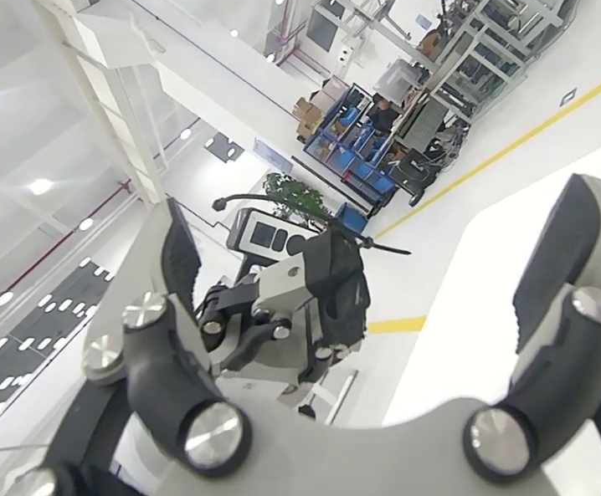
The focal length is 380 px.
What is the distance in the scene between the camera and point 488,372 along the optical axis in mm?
467

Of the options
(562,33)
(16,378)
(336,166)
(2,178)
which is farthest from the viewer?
(16,378)

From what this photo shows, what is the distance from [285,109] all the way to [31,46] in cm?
240.0

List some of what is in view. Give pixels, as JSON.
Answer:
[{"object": "zip tie", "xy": [388, 246]}]

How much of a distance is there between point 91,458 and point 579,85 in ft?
9.77

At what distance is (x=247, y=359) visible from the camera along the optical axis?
201 millimetres

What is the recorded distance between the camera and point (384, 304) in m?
3.21

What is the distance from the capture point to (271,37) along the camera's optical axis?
225.44 inches

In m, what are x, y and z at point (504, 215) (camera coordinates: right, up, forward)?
(0.376, 0.059, 0.636)

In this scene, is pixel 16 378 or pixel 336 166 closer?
pixel 336 166

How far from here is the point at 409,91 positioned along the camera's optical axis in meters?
3.89

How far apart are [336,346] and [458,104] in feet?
14.23

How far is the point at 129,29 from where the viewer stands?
3218mm

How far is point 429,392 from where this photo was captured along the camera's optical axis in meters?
0.56

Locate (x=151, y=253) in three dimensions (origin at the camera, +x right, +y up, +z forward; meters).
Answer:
(-0.036, 0.000, 0.103)

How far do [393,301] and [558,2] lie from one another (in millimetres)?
3249

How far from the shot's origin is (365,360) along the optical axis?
2865mm

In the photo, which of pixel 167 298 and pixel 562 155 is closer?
pixel 167 298
